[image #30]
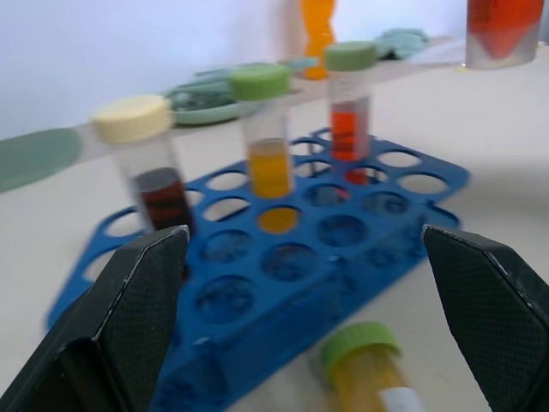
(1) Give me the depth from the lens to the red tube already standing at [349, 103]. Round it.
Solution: 22 cm
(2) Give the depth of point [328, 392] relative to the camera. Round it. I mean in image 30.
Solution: 15 cm
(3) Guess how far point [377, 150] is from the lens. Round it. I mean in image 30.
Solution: 25 cm
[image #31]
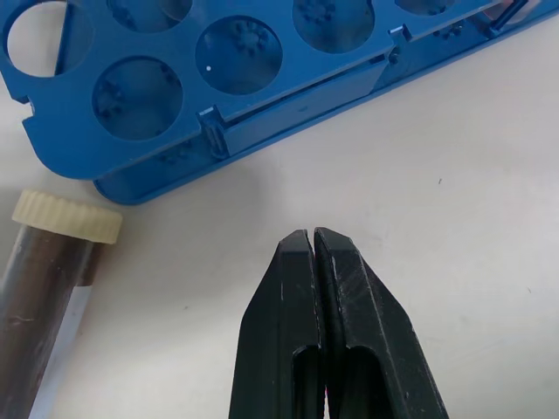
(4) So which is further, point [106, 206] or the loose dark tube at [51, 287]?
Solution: Point [106, 206]
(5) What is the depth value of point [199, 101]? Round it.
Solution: 11 cm
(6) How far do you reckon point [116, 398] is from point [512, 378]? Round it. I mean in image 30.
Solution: 7 cm
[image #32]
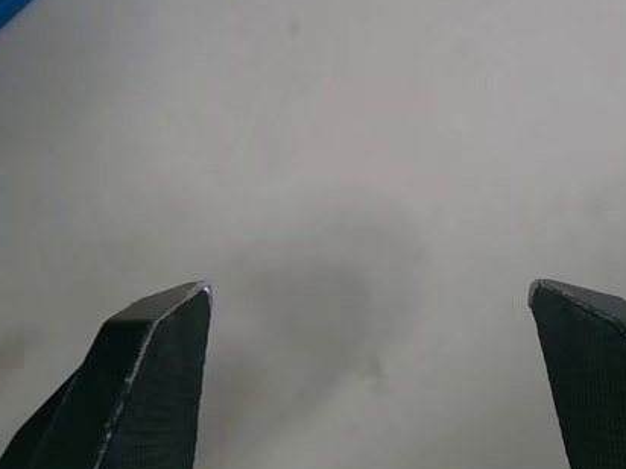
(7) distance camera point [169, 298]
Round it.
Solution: 9 cm
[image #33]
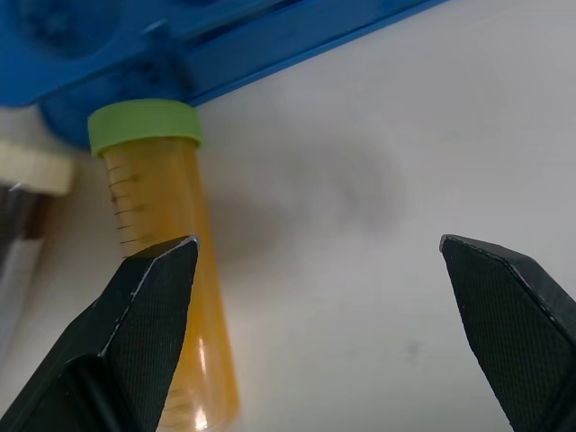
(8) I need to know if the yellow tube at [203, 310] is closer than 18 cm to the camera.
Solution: Yes
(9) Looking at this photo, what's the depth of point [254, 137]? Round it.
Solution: 13 cm
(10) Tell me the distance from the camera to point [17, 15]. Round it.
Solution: 9 cm
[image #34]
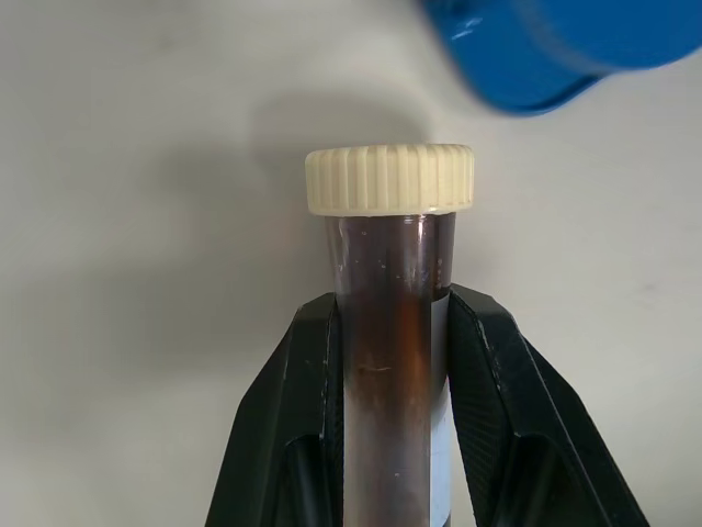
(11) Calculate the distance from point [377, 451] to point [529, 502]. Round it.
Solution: 3 cm
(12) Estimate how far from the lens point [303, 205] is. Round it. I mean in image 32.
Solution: 13 cm
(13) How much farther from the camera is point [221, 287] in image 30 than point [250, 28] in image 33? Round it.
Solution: 6 cm
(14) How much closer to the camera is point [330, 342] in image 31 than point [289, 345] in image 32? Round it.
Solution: 6 cm
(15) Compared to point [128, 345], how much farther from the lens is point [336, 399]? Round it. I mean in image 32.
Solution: 5 cm
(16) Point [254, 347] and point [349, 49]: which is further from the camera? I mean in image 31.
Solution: Point [349, 49]
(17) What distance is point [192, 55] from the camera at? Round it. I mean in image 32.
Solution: 14 cm
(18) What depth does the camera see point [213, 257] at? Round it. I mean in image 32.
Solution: 13 cm
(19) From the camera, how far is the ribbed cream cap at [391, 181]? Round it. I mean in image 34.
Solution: 8 cm
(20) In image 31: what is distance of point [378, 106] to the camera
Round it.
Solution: 16 cm
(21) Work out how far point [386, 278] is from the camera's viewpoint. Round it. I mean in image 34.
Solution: 8 cm
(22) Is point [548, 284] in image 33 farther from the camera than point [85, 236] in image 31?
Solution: No
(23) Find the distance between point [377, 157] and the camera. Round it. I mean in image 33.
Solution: 13 cm
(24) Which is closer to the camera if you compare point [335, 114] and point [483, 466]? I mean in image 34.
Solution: Point [483, 466]
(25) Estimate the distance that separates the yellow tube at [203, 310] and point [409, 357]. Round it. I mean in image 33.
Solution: 7 cm
